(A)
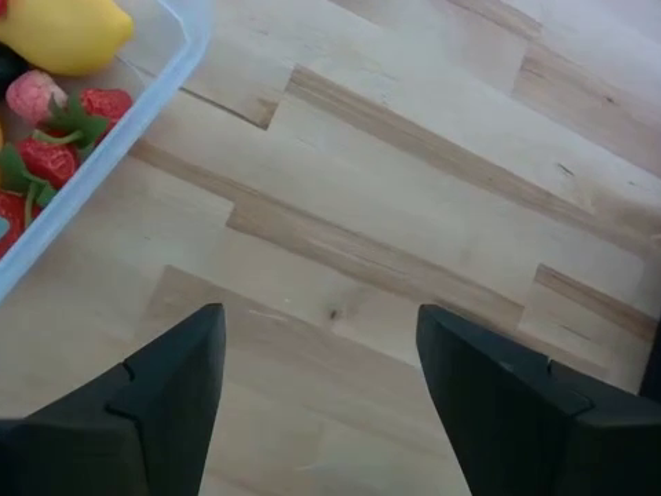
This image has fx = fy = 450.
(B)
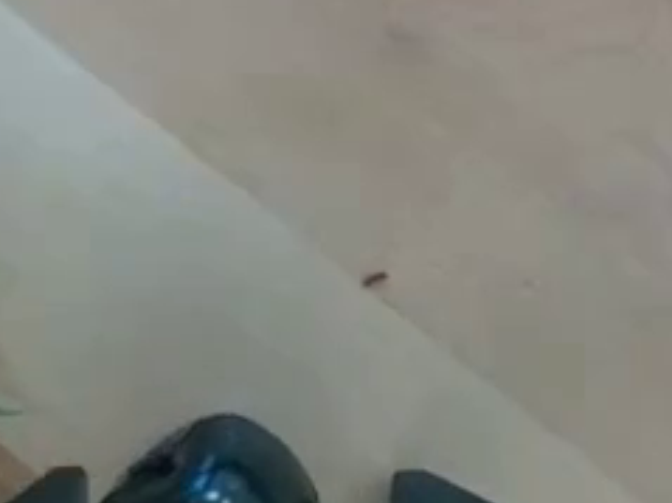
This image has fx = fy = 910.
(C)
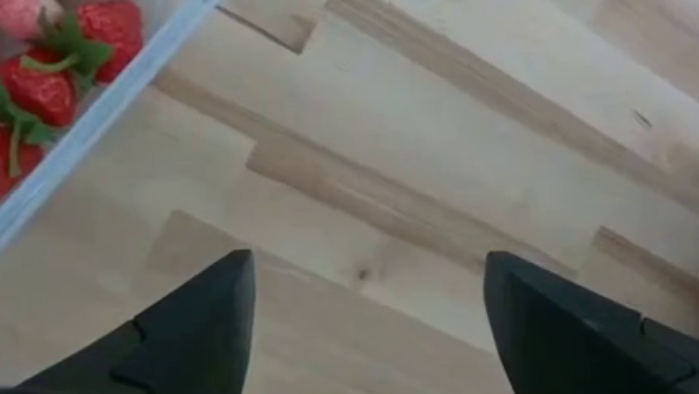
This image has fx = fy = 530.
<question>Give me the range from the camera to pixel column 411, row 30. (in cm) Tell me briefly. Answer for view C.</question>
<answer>Roughly 25.8 cm.</answer>
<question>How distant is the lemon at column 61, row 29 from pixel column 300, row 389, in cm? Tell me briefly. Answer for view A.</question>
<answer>Straight line: 20.8 cm.</answer>
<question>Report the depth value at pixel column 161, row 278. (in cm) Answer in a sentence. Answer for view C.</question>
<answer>It's roughly 23.8 cm from the lens.</answer>
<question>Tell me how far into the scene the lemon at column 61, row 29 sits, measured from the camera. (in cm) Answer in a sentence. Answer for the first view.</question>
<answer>Its depth is about 18.7 cm.</answer>
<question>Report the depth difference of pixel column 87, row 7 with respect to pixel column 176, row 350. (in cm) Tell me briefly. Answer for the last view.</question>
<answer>About 12.9 cm.</answer>
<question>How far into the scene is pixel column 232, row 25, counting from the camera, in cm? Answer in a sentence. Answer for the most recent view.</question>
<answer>The depth is 23.7 cm.</answer>
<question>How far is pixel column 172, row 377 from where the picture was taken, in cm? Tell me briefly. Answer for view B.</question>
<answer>Close to 10.9 cm.</answer>
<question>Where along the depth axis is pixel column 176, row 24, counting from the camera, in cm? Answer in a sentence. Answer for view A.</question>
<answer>That's 23.5 cm.</answer>
